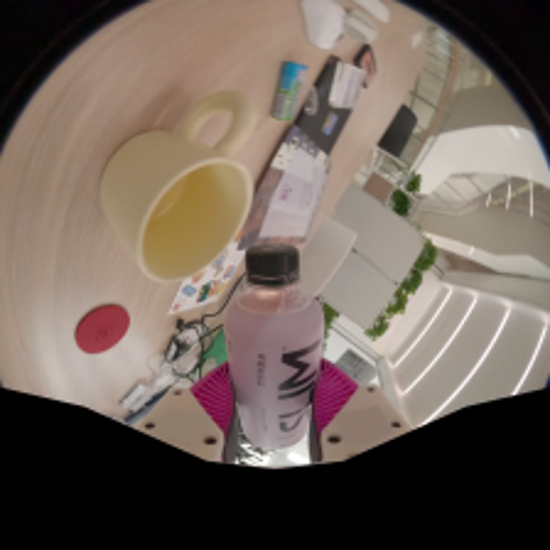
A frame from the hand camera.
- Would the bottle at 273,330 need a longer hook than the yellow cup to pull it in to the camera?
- No.
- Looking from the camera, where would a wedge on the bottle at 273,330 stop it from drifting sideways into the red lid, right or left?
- Left.
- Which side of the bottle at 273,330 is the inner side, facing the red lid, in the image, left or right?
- Left.
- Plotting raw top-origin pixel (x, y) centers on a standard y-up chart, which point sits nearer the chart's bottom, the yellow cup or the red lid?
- The yellow cup.
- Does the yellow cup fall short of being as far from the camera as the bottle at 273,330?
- No.
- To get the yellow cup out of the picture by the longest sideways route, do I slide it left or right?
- Right.
